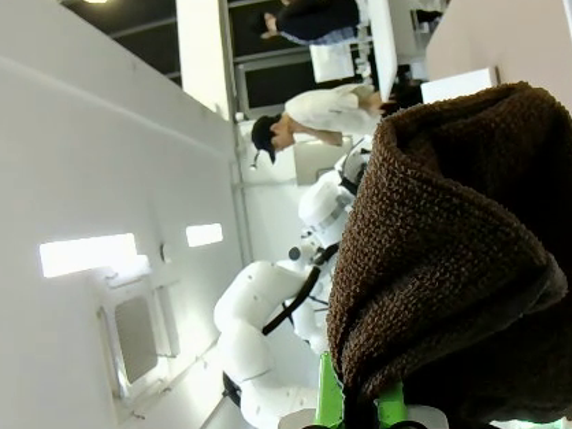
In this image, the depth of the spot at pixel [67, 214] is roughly 262 cm.
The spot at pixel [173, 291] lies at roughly 382 cm from the camera.
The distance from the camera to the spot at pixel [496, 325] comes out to 10 cm.
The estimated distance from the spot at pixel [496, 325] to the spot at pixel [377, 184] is 4 cm.
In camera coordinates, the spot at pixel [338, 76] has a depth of 524 cm.
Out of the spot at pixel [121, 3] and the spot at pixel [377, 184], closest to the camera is the spot at pixel [377, 184].
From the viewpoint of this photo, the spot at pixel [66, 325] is 241 cm away.
